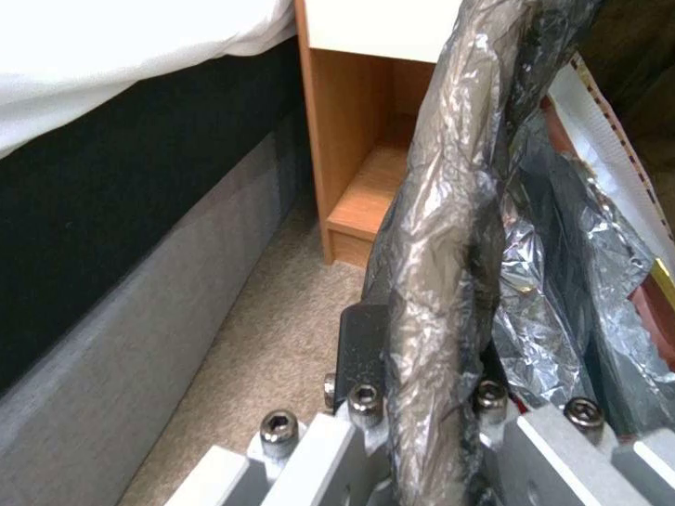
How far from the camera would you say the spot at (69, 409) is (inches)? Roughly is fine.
16 in

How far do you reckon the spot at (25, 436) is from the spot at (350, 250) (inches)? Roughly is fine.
16 in

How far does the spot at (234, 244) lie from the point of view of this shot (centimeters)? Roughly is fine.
61 cm

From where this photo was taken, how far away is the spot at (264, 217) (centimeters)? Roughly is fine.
67 cm

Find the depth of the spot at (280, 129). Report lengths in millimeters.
670 mm

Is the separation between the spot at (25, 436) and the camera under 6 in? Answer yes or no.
no

